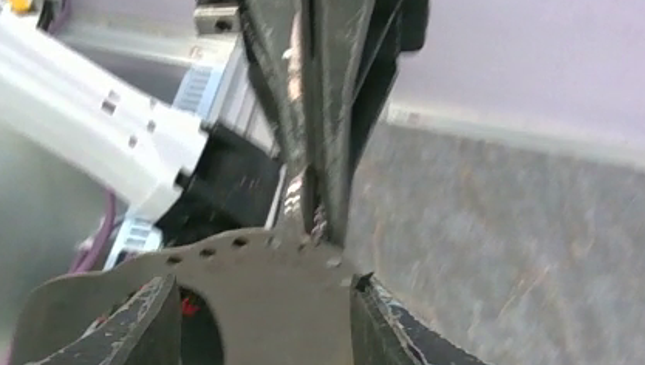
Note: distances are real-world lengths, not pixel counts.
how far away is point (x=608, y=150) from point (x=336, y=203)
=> 60.2 centimeters.
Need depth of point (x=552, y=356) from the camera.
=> 54.4 centimeters.
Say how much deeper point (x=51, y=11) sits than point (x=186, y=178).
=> 29.2 centimeters.
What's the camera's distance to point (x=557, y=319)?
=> 56.7 centimeters.
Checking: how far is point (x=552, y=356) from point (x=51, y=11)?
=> 60.6 centimeters.
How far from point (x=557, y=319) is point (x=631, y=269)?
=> 9.7 centimeters.
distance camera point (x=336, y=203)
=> 17.7 centimeters.
